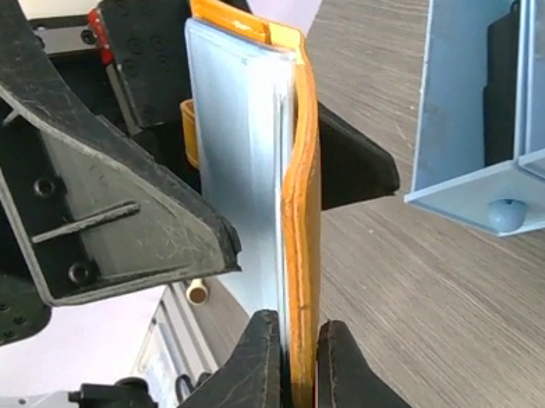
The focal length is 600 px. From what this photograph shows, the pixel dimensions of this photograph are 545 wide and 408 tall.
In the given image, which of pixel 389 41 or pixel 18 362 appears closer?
pixel 389 41

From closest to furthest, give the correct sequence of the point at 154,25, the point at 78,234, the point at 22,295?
the point at 78,234
the point at 154,25
the point at 22,295

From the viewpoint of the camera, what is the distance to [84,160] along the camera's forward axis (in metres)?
0.188

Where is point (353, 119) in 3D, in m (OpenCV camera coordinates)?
(0.074, -0.076, 0.547)

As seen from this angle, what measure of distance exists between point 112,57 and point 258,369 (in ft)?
0.539

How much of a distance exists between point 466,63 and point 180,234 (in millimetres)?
268

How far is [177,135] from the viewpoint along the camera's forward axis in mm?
235

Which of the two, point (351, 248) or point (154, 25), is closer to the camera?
point (154, 25)

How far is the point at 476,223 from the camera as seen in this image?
34.3 centimetres

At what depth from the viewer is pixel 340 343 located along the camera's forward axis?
0.118 m

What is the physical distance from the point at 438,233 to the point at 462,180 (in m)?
0.119

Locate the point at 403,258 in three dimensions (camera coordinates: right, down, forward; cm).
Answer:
(9.5, 3.9, 42.8)

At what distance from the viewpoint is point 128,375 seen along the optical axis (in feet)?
2.801

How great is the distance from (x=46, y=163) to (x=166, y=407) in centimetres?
57.5

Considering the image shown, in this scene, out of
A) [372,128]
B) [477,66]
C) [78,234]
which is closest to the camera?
[78,234]

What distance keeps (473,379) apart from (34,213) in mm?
261

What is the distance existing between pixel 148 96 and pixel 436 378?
0.815 feet

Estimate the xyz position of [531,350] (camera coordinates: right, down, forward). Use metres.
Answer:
(0.141, 0.079, 0.313)

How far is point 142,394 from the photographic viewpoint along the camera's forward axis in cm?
53.1

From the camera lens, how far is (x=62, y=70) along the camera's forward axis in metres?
0.226

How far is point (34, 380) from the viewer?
803 mm

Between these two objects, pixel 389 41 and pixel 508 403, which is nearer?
pixel 508 403

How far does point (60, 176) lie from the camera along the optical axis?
0.200m
